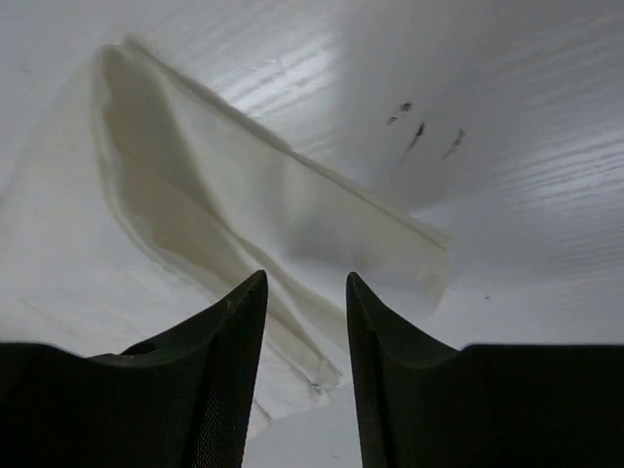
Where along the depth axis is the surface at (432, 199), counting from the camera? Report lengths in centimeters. The surface at (432, 199) has a depth from the camera of 15.1 cm.
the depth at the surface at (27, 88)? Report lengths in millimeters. The camera sees the surface at (27, 88) at a depth of 163 mm.
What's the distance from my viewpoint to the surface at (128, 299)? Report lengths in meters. From where the picture was taken, the surface at (128, 299) is about 0.212 m away.
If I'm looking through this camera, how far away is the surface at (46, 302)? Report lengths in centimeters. The surface at (46, 302) appears at a camera distance of 23.4 cm.
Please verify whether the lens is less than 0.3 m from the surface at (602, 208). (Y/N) Y
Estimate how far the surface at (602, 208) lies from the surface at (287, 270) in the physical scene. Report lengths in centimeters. From the surface at (287, 270) to the surface at (602, 208) it is 13.1 cm.
